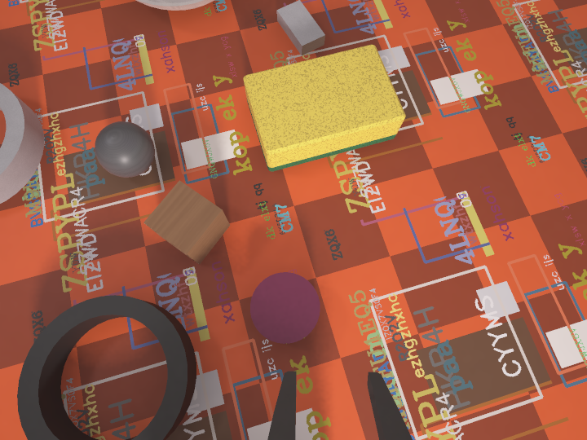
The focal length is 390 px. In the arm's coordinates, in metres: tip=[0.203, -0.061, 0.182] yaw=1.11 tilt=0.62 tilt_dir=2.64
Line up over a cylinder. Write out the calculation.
Cylinder: pixel (284, 307)
Going straight down, the gripper lands at: (308, 357)
Error right in the image ≈ -0.016 m
Error up in the image ≈ 0.030 m
Image right, in the arm's axes = (cos(yaw), sin(yaw)) = (cos(1.11), sin(1.11)) = (0.445, 0.896)
Image up, in the arm's axes = (-sin(yaw), cos(yaw)) = (-0.896, 0.445)
Move = error right * image right + error up * image up = -0.016 * (0.445, 0.896) + 0.030 * (-0.896, 0.445) = (-0.034, -0.001) m
Target = tip + move = (0.203, -0.061) + (-0.034, -0.001) = (0.169, -0.062) m
Length of the move = sqrt((-0.034)^2 + (-0.001)^2) = 0.034 m
Already lined up (within 0.02 m)? 0.034 >= 0.02, so no
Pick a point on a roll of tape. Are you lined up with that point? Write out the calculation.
Roll of tape: pixel (58, 346)
Going straight down, the gripper lands at: (308, 357)
Error right in the image ≈ -0.157 m
Error up in the image ≈ 0.006 m
Image right, in the arm's axes = (cos(yaw), sin(yaw)) = (cos(1.11), sin(1.11)) = (0.445, 0.896)
Image up, in the arm's axes = (-sin(yaw), cos(yaw)) = (-0.896, 0.445)
Move = error right * image right + error up * image up = -0.157 * (0.445, 0.896) + 0.006 * (-0.896, 0.445) = (-0.075, -0.138) m
Target = tip + move = (0.203, -0.061) + (-0.075, -0.138) = (0.128, -0.199) m
Length of the move = sqrt((-0.075)^2 + (-0.138)^2) = 0.157 m
Lined up (within 0.02 m)? 0.157 >= 0.02, so no
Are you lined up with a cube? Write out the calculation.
Cube: pixel (188, 222)
Going straight down, the gripper lands at: (308, 357)
Error right in the image ≈ -0.078 m
Error up in the image ≈ 0.083 m
Image right, in the arm's axes = (cos(yaw), sin(yaw)) = (cos(1.11), sin(1.11)) = (0.445, 0.896)
Image up, in the arm's axes = (-sin(yaw), cos(yaw)) = (-0.896, 0.445)
Move = error right * image right + error up * image up = -0.078 * (0.445, 0.896) + 0.083 * (-0.896, 0.445) = (-0.109, -0.033) m
Target = tip + move = (0.203, -0.061) + (-0.109, -0.033) = (0.094, -0.094) m
Length of the move = sqrt((-0.109)^2 + (-0.033)^2) = 0.114 m
Lined up (within 0.02 m)? 0.114 >= 0.02, so no
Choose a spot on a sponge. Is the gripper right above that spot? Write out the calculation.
Sponge: pixel (323, 107)
Going straight down, the gripper lands at: (308, 357)
Error right in the image ≈ 0.010 m
Error up in the image ≈ 0.171 m
Image right, in the arm's axes = (cos(yaw), sin(yaw)) = (cos(1.11), sin(1.11)) = (0.445, 0.896)
Image up, in the arm's axes = (-sin(yaw), cos(yaw)) = (-0.896, 0.445)
Move = error right * image right + error up * image up = 0.010 * (0.445, 0.896) + 0.171 * (-0.896, 0.445) = (-0.149, 0.085) m
Target = tip + move = (0.203, -0.061) + (-0.149, 0.085) = (0.054, 0.024) m
Length of the move = sqrt((-0.149)^2 + 0.085^2) = 0.172 m
Lined up (within 0.02 m)? 0.172 >= 0.02, so no
